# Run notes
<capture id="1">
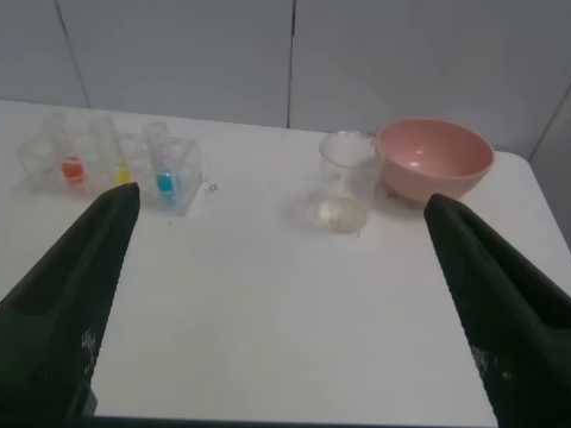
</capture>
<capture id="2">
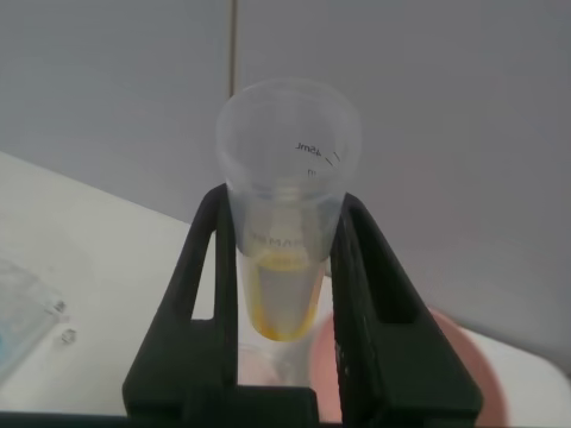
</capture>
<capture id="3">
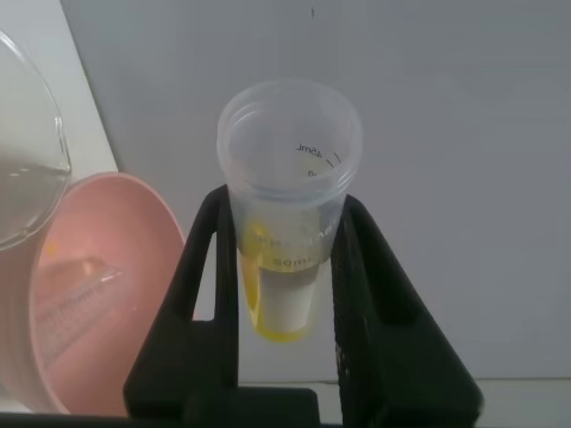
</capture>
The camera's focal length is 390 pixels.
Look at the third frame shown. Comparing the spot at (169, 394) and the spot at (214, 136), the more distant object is the spot at (214, 136).
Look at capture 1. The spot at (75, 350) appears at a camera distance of 7.6 centimetres.
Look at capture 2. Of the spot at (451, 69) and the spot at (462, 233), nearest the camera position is the spot at (451, 69).
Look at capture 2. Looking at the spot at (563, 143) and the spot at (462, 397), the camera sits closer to the spot at (462, 397).
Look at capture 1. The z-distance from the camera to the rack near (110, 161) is 54.3 centimetres.
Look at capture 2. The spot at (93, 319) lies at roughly 38.5 centimetres from the camera.
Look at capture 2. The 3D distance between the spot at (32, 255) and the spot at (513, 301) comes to 52.5 centimetres.
